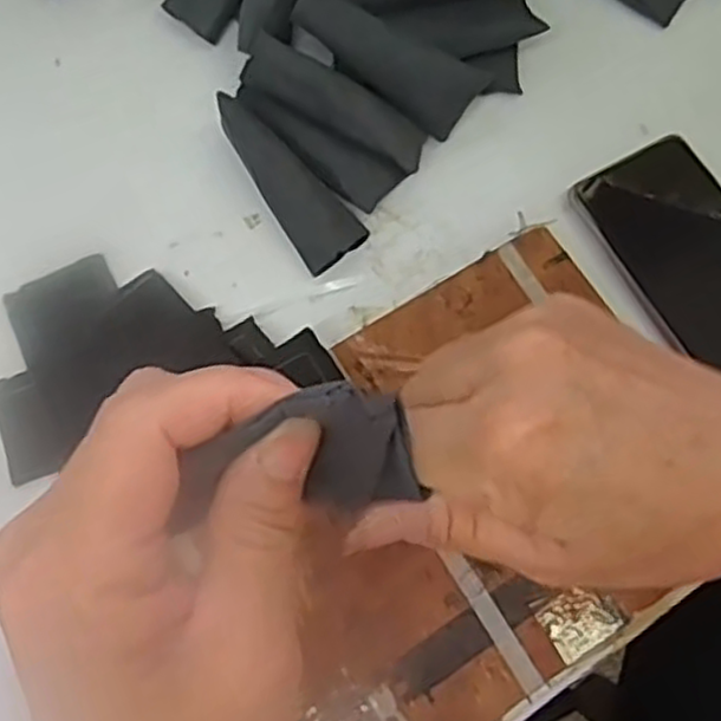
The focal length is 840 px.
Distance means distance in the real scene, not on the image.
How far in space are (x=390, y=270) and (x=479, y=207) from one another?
2.37 inches

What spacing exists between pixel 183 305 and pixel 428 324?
124mm

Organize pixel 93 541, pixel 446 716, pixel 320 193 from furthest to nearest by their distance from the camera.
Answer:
pixel 320 193
pixel 446 716
pixel 93 541

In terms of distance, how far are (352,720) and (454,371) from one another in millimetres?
215

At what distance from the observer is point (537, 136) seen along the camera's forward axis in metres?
0.461

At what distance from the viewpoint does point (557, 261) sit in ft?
1.406

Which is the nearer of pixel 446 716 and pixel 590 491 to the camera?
pixel 590 491

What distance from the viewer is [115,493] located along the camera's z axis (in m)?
0.162

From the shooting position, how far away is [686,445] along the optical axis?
0.675 ft

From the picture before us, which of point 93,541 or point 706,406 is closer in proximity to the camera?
point 93,541

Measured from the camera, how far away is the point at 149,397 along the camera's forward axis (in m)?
0.169

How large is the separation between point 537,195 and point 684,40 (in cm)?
14.1

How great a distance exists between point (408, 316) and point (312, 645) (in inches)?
6.29

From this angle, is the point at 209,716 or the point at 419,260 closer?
the point at 209,716

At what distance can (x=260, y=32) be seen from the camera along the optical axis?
0.435 m

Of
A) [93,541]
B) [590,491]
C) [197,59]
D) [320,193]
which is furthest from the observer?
[197,59]

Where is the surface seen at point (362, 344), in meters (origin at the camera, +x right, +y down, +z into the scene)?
(0.001, -0.008, 0.417)

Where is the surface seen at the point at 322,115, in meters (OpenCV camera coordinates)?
(-0.020, -0.130, 0.435)

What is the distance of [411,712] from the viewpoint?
0.370m

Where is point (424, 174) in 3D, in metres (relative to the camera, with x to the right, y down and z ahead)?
(0.036, -0.103, 0.457)

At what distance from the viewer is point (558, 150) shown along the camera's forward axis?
0.459 meters

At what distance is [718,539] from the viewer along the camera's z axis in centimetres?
20.5
